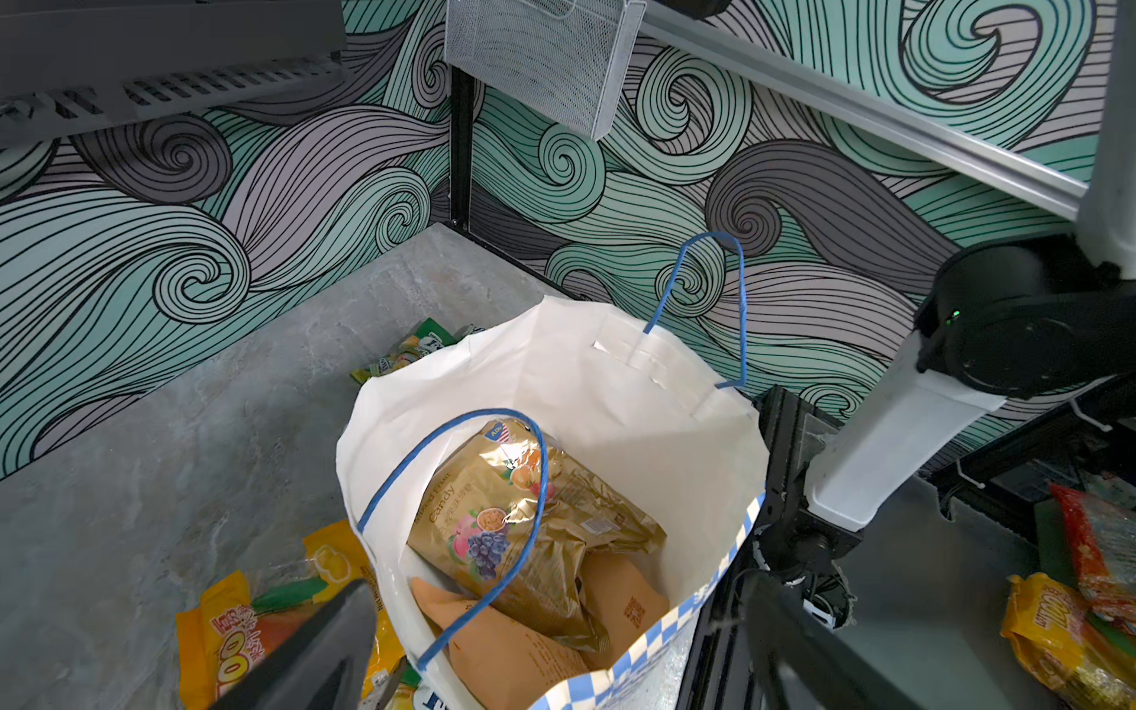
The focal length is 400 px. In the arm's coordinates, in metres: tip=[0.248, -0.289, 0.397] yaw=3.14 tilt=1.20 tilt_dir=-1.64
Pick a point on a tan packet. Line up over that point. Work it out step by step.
Tan packet: at (506, 661)
Where the gripper would land: (486, 709)
Error right in the image ≈ 0.009 m
Error up in the image ≈ 0.022 m
Image right, in the arm's axes = (cos(yaw), sin(yaw)) = (cos(3.14), sin(3.14)) = (-1.000, 0.002)
Image up, in the arm's axes = (-sin(yaw), cos(yaw)) = (-0.002, -1.000)
Move = error right · image right + error up · image up = 0.009 · (-1.000, 0.002) + 0.022 · (-0.002, -1.000) = (-0.009, -0.022) m
Goal = tip + move = (0.248, -0.289) + (-0.009, -0.022) = (0.239, -0.311) m
Length of the move = √((-0.009)² + (-0.022)²) = 0.024 m
Lined up already (within 0.02 m)? 0.024 ≥ 0.02, so no
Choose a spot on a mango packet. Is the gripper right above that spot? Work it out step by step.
Mango packet: at (337, 553)
Where the gripper would land: (486, 709)
Error right in the image ≈ -0.150 m
Error up in the image ≈ 0.101 m
Image right, in the arm's axes = (cos(yaw), sin(yaw)) = (cos(3.14), sin(3.14)) = (-1.000, 0.002)
Image up, in the arm's axes = (-sin(yaw), cos(yaw)) = (-0.002, -1.000)
Move = error right · image right + error up · image up = -0.150 · (-1.000, 0.002) + 0.101 · (-0.002, -1.000) = (0.150, -0.101) m
Goal = tip + move = (0.248, -0.289) + (0.150, -0.101) = (0.398, -0.390) m
Length of the move = √(0.150² + (-0.101)²) = 0.181 m
Lined up (within 0.02 m)? 0.181 ≥ 0.02, so no
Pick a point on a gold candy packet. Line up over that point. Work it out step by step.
Gold candy packet: at (471, 528)
Where the gripper would land: (486, 709)
Error right in the image ≈ -0.033 m
Error up in the image ≈ 0.132 m
Image right, in the arm's axes = (cos(yaw), sin(yaw)) = (cos(3.14), sin(3.14)) = (-1.000, 0.002)
Image up, in the arm's axes = (-sin(yaw), cos(yaw)) = (-0.002, -1.000)
Move = error right · image right + error up · image up = -0.033 · (-1.000, 0.002) + 0.132 · (-0.002, -1.000) = (0.033, -0.132) m
Goal = tip + move = (0.248, -0.289) + (0.033, -0.132) = (0.281, -0.421) m
Length of the move = √(0.033² + (-0.132)²) = 0.136 m
Lined up already (within 0.02 m)? 0.136 ≥ 0.02, so no
